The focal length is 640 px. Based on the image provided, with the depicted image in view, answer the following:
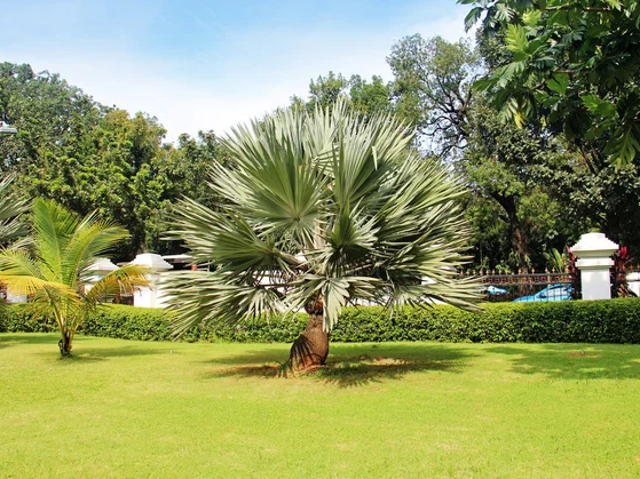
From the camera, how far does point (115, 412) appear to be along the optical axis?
748 cm

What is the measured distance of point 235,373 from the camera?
10.4 meters

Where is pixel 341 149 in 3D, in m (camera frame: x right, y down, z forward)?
(0.28, -1.15, 8.18)

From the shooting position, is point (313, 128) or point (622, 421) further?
point (313, 128)

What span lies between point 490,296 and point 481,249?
1932 centimetres

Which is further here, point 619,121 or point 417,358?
point 417,358

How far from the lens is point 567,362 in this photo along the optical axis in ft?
34.0

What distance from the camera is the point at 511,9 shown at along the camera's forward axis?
24.5 ft

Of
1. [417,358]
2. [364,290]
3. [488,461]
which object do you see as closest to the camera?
[488,461]

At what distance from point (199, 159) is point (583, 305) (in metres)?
22.9

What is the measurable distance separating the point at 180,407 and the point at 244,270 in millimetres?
2356

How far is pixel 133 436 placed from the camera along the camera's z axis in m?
6.29

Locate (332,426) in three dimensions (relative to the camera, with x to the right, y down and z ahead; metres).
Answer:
(0.13, 1.91, 6.57)

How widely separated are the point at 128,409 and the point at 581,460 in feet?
16.3

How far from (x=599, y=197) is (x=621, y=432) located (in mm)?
18005

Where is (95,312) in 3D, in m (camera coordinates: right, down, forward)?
(-4.55, 1.48, 13.07)

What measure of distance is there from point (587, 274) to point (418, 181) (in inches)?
273

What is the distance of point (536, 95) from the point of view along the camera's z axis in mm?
7138

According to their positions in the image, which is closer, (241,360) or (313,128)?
(313,128)

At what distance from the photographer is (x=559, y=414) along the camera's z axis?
6.79 meters

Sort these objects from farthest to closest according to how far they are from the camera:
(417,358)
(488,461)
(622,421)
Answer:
1. (417,358)
2. (622,421)
3. (488,461)

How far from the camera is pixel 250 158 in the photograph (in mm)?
8768

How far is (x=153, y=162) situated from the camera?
34.2 m
